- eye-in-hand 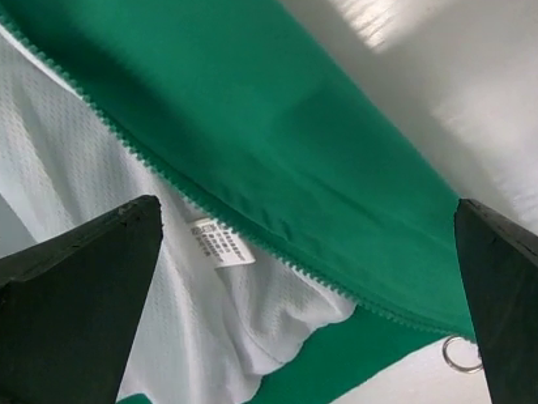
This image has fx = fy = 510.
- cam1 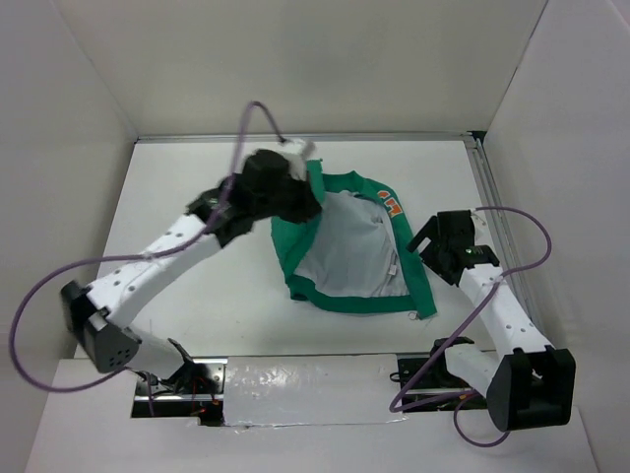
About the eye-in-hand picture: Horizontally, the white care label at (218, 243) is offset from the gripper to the left.
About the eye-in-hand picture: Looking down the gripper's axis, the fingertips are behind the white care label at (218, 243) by 2.8 centimeters.
